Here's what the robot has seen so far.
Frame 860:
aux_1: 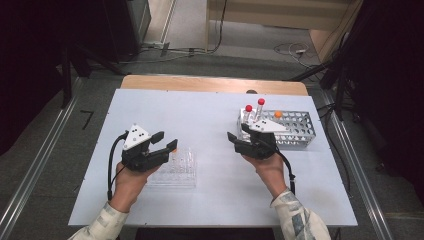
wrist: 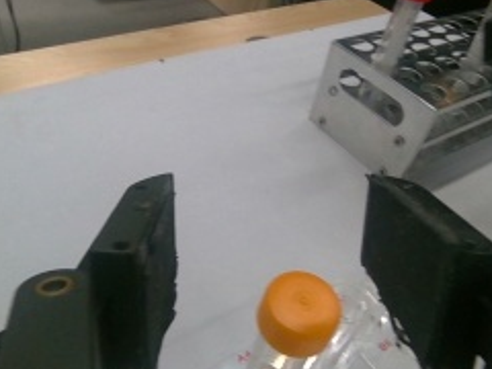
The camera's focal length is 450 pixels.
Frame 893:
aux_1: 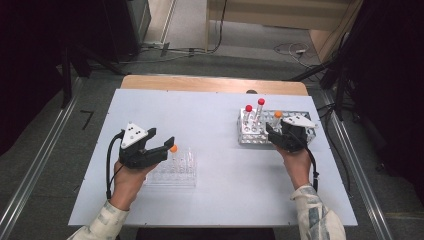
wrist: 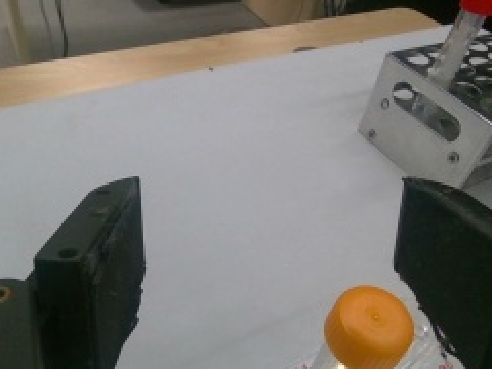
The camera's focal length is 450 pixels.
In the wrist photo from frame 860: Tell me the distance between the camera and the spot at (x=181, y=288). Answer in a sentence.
The z-distance from the camera to the spot at (x=181, y=288) is 25.3 cm.

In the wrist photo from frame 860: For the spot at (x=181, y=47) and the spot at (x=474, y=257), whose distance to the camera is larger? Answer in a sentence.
Of the pair the spot at (x=181, y=47) and the spot at (x=474, y=257), the one farther out is the spot at (x=181, y=47).

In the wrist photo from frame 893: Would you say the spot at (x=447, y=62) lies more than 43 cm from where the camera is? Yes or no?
no

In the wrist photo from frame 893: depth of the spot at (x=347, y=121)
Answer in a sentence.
The estimated depth of the spot at (x=347, y=121) from the camera is 40.5 cm.

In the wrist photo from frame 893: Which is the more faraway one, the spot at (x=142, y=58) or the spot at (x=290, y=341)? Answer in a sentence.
Of the spot at (x=142, y=58) and the spot at (x=290, y=341), the more remote from the camera is the spot at (x=142, y=58).

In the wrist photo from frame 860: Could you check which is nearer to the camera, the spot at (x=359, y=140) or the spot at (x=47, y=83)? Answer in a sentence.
Between the spot at (x=359, y=140) and the spot at (x=47, y=83), the lens is nearest to the spot at (x=359, y=140).

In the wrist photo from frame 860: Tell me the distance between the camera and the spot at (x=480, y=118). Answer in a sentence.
The spot at (x=480, y=118) appears at a camera distance of 35.4 cm.

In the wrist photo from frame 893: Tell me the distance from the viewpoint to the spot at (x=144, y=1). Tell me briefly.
The depth of the spot at (x=144, y=1) is 228.3 cm.

